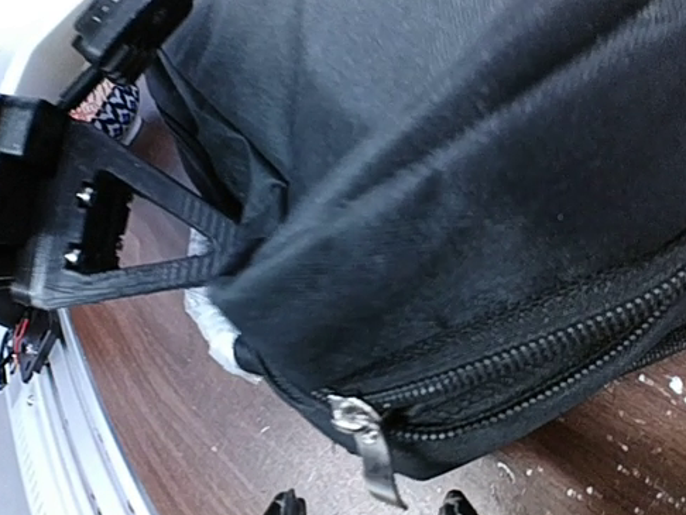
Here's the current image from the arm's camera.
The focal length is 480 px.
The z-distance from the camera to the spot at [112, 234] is 0.17 meters.
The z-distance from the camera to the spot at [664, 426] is 0.11 meters.
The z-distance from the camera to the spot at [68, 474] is 0.27 meters.
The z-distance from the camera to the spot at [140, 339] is 0.28 meters.
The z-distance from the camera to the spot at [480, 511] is 0.13 meters.
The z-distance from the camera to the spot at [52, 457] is 0.29 meters.
